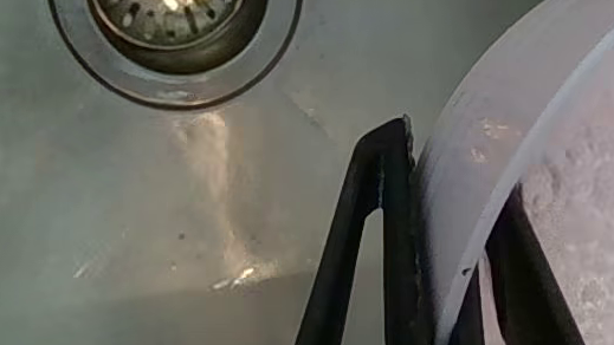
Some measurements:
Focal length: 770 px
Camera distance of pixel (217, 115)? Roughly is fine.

About 15 inches

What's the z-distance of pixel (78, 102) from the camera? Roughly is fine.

About 14 inches

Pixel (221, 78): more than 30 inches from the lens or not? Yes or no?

No

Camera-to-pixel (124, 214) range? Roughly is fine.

About 14 inches

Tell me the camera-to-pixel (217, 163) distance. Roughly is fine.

About 15 inches

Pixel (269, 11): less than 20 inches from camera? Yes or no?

Yes

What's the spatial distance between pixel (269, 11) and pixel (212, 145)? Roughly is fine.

About 3 inches

